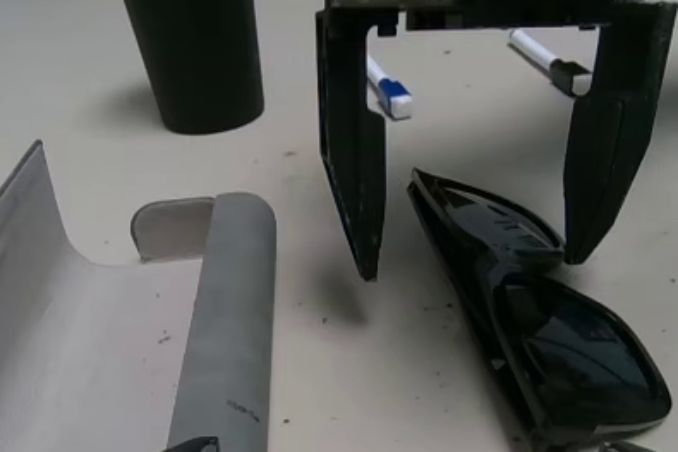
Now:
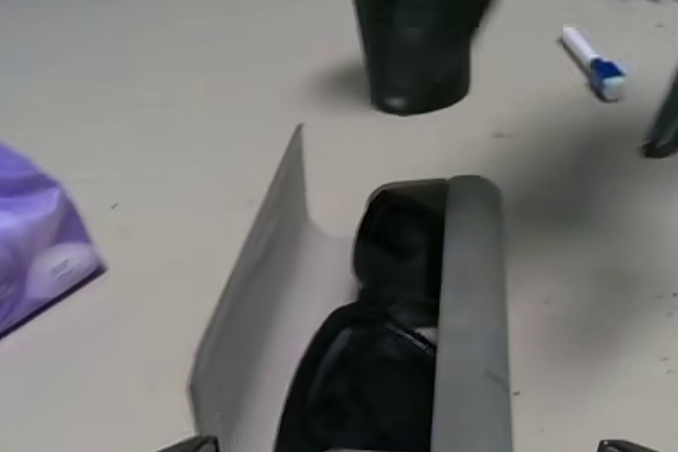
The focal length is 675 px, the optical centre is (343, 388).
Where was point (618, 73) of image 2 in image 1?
[404, 92]
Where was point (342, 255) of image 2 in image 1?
[109, 283]
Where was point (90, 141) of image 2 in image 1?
out of view
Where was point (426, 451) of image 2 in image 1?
out of view
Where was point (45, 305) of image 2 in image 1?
out of view
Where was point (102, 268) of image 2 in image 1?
out of view
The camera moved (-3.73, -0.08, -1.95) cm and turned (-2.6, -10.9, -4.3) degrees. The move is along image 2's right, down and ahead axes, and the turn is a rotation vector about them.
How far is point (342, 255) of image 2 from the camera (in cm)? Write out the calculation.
In image 1: (109, 283)
Lens distortion: small
With the camera's turn undone = (109, 283) rotated by (2.6, 10.9, 4.3) degrees = (253, 245)
Disparity in x = 253 - 342 = -89 px
Pixels from centre = 253 - 343 = -90 px
Depth = (focal length · move right - pixels from centre · move ahead) / disparity = (675 · (-3.73) - (-90) · (-1.95)) / (-89) = (-2517.75 - 175.5) / (-89) = -2693.25 / (-89) = 30.3 cm
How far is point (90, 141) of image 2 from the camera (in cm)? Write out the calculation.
In image 1: out of view, so can't triangulate
Depth by eye ≈ 45.8 cm
